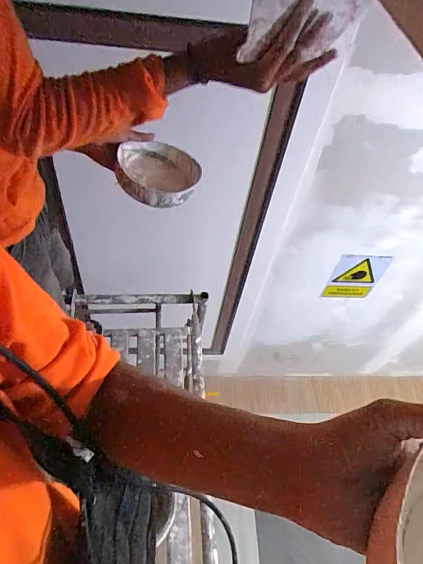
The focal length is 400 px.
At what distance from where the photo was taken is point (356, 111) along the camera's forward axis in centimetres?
152.1

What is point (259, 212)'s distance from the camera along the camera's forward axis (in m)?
2.102

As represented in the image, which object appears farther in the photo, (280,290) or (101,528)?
(280,290)

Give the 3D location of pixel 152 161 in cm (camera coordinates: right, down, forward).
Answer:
(-12.3, -25.1, 83.4)

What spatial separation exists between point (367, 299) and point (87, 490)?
2408 millimetres

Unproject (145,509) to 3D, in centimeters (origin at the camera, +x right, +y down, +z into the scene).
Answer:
(-5.7, 19.5, 34.3)

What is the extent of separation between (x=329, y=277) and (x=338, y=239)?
0.808 feet

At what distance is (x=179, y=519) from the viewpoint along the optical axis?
115.3cm

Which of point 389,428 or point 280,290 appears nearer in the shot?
point 389,428

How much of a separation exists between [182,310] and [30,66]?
1.237 meters

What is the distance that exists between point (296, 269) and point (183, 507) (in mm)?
1370

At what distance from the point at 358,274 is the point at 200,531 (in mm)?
1475

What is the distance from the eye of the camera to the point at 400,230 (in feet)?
6.243

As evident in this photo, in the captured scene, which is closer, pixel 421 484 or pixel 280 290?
pixel 421 484

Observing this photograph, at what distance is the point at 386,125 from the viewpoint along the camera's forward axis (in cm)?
153.6

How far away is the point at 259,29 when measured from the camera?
43.4cm

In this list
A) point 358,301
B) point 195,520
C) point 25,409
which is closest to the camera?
point 25,409

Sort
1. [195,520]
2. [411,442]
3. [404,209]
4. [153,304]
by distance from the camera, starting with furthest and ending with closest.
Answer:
[404,209] > [153,304] > [195,520] > [411,442]

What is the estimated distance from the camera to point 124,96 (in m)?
0.478

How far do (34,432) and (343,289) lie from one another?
2.099m

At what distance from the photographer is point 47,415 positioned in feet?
1.062

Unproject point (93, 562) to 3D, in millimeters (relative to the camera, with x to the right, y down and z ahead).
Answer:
(-94, 223, 319)

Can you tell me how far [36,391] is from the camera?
1.036 ft
